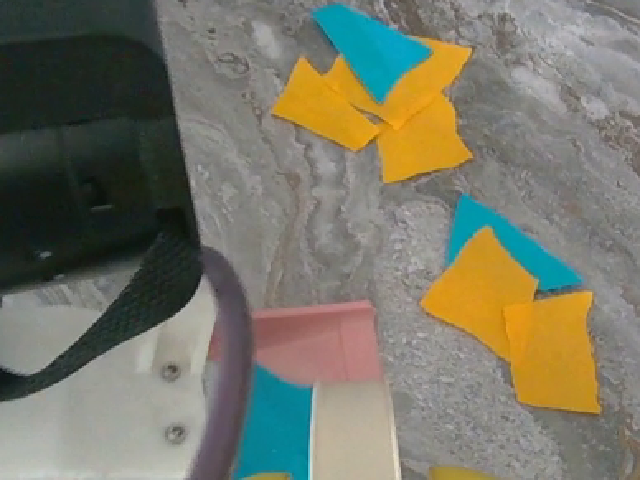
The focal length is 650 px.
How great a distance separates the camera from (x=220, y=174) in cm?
34.0

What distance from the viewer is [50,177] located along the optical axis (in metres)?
0.099

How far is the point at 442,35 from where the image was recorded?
0.369 m

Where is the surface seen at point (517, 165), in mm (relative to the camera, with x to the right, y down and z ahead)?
(101, -38, 325)

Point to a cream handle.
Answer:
(353, 446)

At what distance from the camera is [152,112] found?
0.331 ft

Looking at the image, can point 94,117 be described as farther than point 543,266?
No

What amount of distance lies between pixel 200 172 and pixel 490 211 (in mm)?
150

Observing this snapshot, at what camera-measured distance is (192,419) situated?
0.184 m

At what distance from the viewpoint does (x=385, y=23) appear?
14.86 inches

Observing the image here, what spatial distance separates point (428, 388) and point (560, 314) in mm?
70

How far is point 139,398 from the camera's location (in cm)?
18.4

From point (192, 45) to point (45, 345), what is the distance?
261 millimetres

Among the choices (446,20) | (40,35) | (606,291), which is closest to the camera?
(40,35)

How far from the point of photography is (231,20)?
1.276 ft

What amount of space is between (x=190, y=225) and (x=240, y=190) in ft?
0.726

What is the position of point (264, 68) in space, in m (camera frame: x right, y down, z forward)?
(-0.031, -0.097, 0.370)

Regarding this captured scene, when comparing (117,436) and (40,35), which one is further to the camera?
(117,436)
